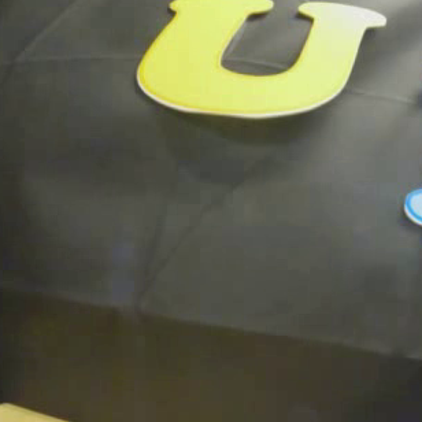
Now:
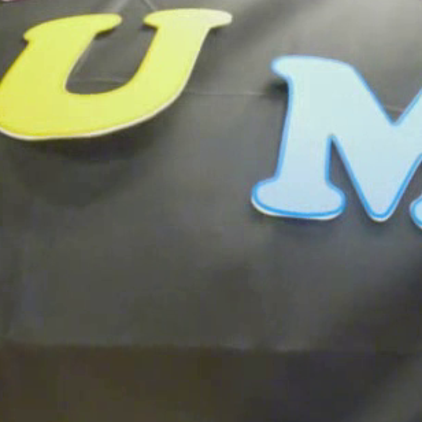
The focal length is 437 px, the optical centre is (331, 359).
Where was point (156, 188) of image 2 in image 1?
[309, 180]
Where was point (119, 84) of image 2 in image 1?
[279, 70]
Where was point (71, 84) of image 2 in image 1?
[227, 61]
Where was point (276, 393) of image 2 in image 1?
[399, 398]
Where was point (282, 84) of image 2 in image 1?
out of view
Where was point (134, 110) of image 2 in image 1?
[296, 98]
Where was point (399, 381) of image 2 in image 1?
out of view
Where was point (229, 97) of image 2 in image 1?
[383, 100]
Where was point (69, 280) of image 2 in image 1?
[211, 259]
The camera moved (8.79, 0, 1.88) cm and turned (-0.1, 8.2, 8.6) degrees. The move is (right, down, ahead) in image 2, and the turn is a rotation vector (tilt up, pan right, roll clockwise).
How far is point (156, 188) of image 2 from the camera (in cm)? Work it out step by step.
In image 1: (309, 180)
Lens distortion: too large to triangulate
Depth ~ 50.1 cm
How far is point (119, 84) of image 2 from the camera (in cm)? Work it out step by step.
In image 1: (279, 70)
Lens distortion: too large to triangulate
Depth ~ 45.4 cm
